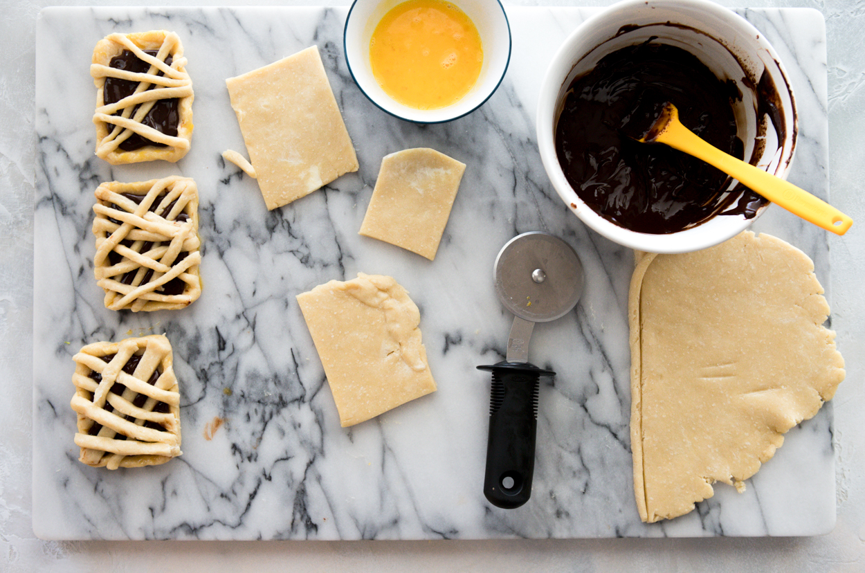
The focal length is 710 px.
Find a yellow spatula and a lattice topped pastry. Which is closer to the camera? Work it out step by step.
Yellow spatula: pixel (744, 173), depth ~ 47.7 cm
Lattice topped pastry: pixel (126, 403), depth ~ 55.9 cm
Compare the depths: 47.7 < 55.9
Closer to the camera: yellow spatula
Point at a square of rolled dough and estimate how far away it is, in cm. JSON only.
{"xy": [293, 127], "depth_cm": 57.4}
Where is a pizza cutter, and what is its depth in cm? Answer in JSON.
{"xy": [516, 380], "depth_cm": 54.0}
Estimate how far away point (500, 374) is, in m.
0.543
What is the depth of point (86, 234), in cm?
58.5
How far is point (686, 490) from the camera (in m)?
0.565
